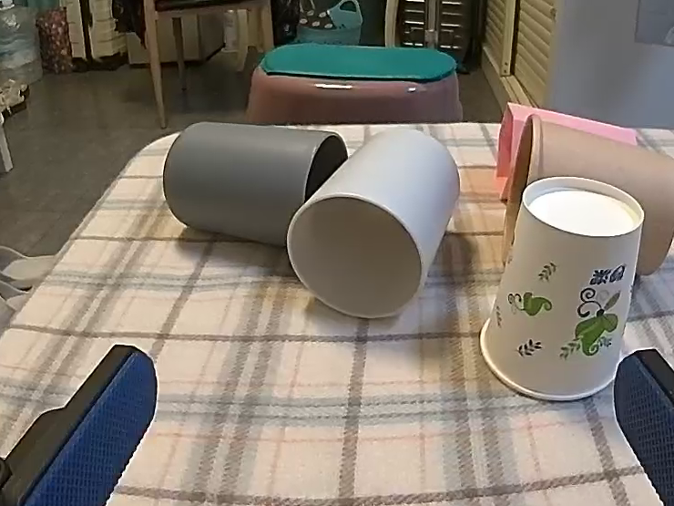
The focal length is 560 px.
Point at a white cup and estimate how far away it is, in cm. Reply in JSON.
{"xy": [373, 235], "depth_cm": 26.1}
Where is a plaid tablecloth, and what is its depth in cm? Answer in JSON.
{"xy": [369, 445], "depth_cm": 21.4}
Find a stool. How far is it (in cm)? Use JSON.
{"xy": [355, 94], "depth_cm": 79.3}
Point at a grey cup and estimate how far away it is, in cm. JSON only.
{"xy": [246, 185], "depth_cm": 31.2}
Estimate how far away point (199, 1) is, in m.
1.716
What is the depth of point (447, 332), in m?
0.276
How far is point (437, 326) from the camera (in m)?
0.281
